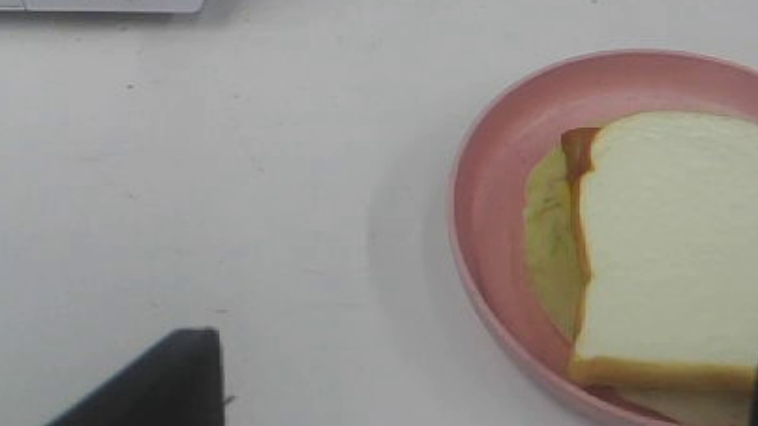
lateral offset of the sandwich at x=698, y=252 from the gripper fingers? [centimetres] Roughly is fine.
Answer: Should be 9 cm to the right.
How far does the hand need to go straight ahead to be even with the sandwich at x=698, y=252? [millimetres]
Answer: Approx. 232 mm.
